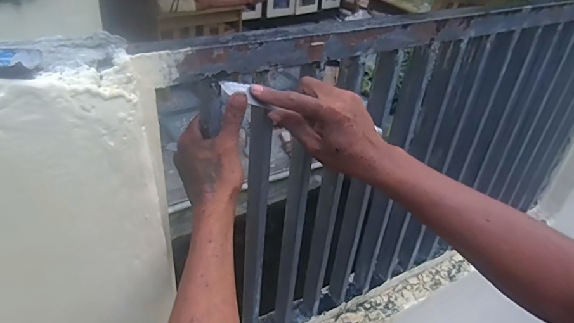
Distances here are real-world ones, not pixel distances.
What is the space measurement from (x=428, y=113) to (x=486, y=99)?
149mm

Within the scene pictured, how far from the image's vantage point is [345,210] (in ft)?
2.330

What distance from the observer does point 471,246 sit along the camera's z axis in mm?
411

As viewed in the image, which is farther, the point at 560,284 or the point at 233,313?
the point at 560,284

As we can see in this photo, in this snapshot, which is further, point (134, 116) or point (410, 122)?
point (410, 122)

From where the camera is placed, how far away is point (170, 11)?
100.36 inches

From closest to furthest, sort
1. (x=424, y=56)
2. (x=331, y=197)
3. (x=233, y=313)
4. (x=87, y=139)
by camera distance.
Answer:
1. (x=87, y=139)
2. (x=233, y=313)
3. (x=424, y=56)
4. (x=331, y=197)

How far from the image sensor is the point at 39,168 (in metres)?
0.292

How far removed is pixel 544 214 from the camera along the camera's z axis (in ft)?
3.935

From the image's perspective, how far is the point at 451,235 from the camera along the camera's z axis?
0.421 m

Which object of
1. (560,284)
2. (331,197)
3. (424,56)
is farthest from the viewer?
(331,197)

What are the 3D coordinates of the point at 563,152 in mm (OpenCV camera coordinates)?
(699, -24, 1068)

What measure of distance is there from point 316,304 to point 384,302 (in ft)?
0.623

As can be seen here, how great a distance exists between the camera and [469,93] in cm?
69.8

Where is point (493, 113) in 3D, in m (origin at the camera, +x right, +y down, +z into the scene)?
(0.384, -0.091, 0.776)

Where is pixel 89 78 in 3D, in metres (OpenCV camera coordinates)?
(-0.152, -0.064, 0.293)

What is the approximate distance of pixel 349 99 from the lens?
0.426 meters

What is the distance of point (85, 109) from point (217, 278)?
17.9 centimetres

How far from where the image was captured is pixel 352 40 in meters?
0.474

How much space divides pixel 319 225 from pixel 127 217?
37.8cm

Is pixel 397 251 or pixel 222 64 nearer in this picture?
pixel 222 64

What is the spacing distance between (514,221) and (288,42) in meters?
0.282

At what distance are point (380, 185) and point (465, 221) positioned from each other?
8.7 cm
